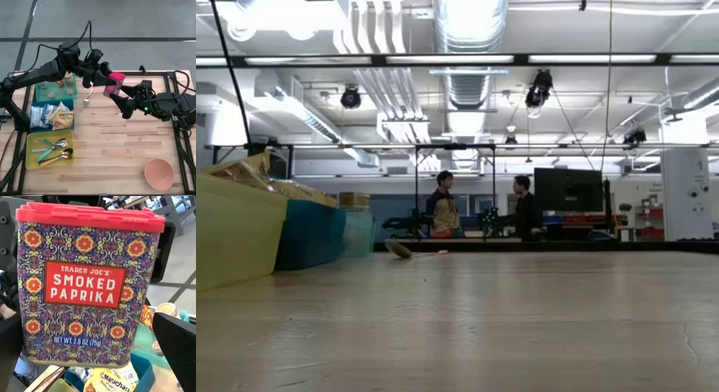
range to the smoked paprika tin at [86, 282] from gripper tips: 3.8 cm
